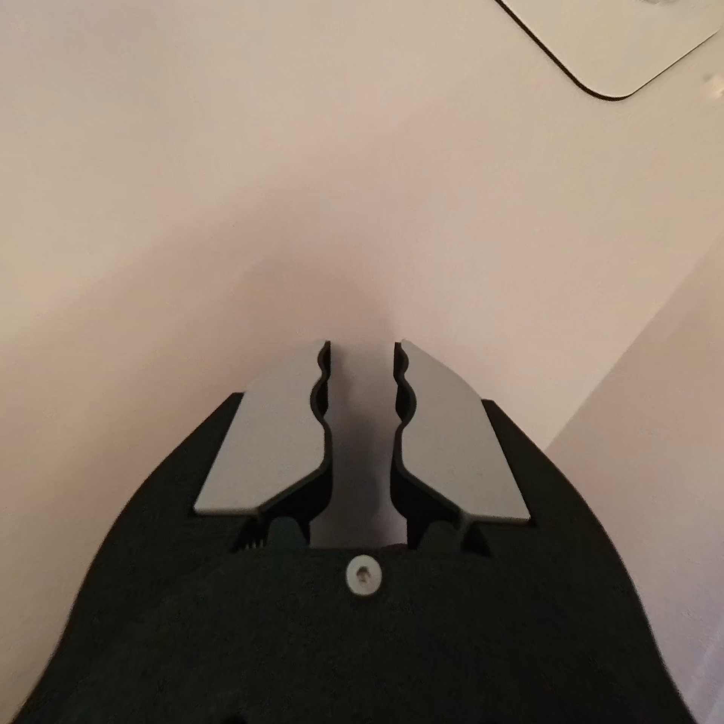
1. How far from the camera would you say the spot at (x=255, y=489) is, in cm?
6.5 centimeters
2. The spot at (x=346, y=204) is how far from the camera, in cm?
16.4 centimeters
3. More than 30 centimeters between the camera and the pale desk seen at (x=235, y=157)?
no
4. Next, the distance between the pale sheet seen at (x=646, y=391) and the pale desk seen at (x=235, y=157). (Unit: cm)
25.4 centimeters
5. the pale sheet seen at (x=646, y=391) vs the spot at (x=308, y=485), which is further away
the pale sheet seen at (x=646, y=391)
